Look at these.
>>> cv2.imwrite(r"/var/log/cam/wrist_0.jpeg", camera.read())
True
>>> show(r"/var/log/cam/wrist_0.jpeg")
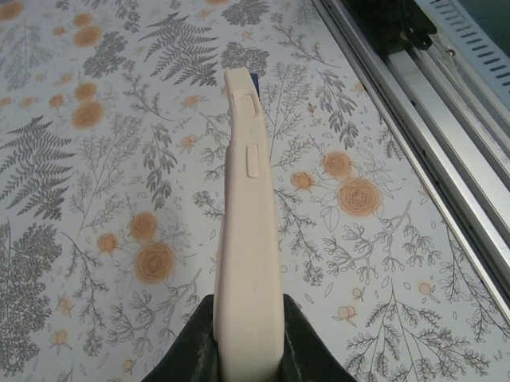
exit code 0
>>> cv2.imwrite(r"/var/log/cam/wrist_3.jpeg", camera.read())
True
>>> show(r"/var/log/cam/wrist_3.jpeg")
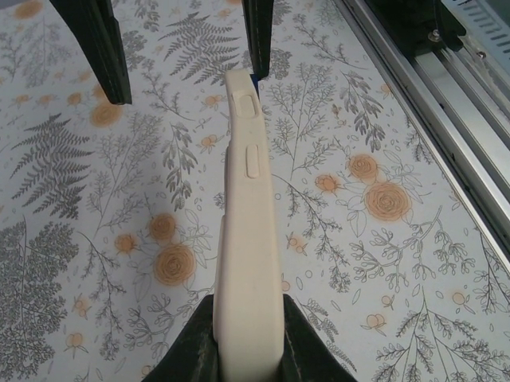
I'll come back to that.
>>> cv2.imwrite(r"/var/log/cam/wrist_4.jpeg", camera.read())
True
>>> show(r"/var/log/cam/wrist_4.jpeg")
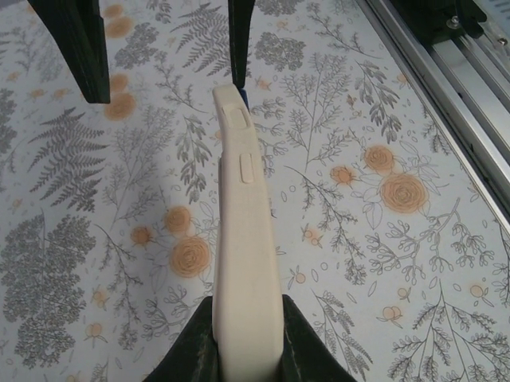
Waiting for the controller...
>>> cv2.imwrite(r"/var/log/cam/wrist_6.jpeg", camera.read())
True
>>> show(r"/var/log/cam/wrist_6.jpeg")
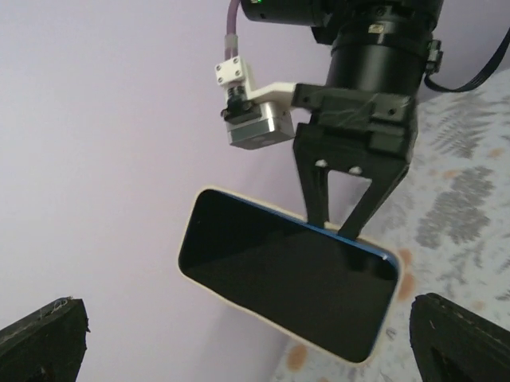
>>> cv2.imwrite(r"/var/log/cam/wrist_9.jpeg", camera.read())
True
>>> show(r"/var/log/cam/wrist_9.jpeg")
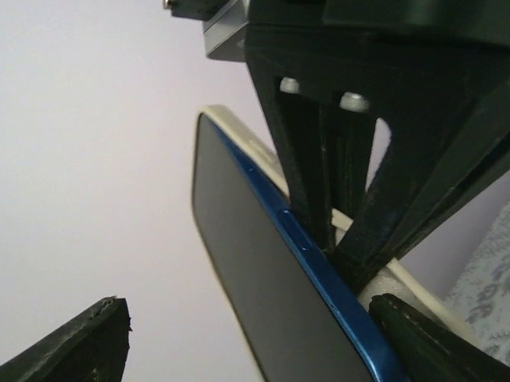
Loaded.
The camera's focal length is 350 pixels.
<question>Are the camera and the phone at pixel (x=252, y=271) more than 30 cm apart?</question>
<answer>Nope</answer>
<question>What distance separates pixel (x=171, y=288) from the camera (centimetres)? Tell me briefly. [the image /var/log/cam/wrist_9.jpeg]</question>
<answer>The z-distance from the camera to pixel (x=171, y=288) is 37.3 cm.</answer>
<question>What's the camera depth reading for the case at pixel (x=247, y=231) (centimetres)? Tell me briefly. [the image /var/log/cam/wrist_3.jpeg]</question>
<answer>The depth of the case at pixel (x=247, y=231) is 8.0 cm.</answer>
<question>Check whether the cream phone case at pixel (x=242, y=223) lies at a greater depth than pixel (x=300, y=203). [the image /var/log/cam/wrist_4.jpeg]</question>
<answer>Nope</answer>
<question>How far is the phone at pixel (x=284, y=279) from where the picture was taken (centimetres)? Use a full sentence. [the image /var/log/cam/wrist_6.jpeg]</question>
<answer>The depth at the phone at pixel (x=284, y=279) is 22.7 cm.</answer>
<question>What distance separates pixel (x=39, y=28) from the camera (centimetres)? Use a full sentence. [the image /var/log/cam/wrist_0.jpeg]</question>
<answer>Seen from the camera, pixel (x=39, y=28) lies at a depth of 50.0 cm.</answer>
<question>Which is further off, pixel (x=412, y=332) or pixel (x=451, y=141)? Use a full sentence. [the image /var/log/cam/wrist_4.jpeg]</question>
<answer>Between pixel (x=412, y=332) and pixel (x=451, y=141), the one lying at greater depth is pixel (x=451, y=141).</answer>
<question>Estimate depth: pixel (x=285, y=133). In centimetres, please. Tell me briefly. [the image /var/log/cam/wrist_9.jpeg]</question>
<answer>Pixel (x=285, y=133) sits 9.8 cm from the camera.</answer>
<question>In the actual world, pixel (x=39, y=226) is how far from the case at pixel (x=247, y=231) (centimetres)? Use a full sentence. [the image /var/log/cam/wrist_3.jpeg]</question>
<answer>The direct distance between pixel (x=39, y=226) and the case at pixel (x=247, y=231) works out to 35.1 cm.</answer>
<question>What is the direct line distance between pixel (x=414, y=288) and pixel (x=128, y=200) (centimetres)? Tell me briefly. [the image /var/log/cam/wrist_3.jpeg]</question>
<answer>Going straight from pixel (x=414, y=288) to pixel (x=128, y=200) covers 27.7 cm.</answer>
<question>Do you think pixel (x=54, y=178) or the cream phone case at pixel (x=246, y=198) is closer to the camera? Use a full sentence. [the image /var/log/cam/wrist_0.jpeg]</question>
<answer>Comparing pixel (x=54, y=178) and the cream phone case at pixel (x=246, y=198), the smaller distance from the camera belongs to the cream phone case at pixel (x=246, y=198).</answer>
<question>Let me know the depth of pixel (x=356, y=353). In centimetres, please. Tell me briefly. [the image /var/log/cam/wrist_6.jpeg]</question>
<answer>The range from the camera to pixel (x=356, y=353) is 20.7 cm.</answer>
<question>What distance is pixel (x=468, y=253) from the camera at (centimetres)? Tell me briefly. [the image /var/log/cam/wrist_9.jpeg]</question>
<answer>The photo places pixel (x=468, y=253) at a depth of 41.3 cm.</answer>
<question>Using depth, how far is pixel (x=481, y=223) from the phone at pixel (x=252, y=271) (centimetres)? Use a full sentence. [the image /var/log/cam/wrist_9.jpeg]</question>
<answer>The actual distance between pixel (x=481, y=223) and the phone at pixel (x=252, y=271) is close to 38.9 cm.</answer>
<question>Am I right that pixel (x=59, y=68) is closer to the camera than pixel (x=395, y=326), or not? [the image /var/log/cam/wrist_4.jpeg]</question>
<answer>Nope</answer>
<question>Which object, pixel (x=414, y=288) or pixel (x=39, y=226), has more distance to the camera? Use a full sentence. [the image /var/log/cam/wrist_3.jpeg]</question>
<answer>Between pixel (x=414, y=288) and pixel (x=39, y=226), the more distant from the lens is pixel (x=39, y=226).</answer>
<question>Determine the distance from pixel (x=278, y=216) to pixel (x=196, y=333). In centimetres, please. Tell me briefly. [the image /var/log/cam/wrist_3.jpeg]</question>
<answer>distance from pixel (x=278, y=216) to pixel (x=196, y=333) is roughly 26.1 cm</answer>
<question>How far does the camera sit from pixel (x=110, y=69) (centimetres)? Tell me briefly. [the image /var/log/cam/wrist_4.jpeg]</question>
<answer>The camera is separated from pixel (x=110, y=69) by 44.3 cm.</answer>
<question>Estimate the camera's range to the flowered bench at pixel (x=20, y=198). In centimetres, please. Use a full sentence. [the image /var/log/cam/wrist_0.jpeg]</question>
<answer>Relative to the camera, the flowered bench at pixel (x=20, y=198) sits at a depth of 37.1 cm.</answer>
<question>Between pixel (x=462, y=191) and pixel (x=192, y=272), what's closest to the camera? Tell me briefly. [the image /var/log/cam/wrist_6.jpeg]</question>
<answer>Depth-wise, of pixel (x=462, y=191) and pixel (x=192, y=272), the nearer is pixel (x=192, y=272).</answer>
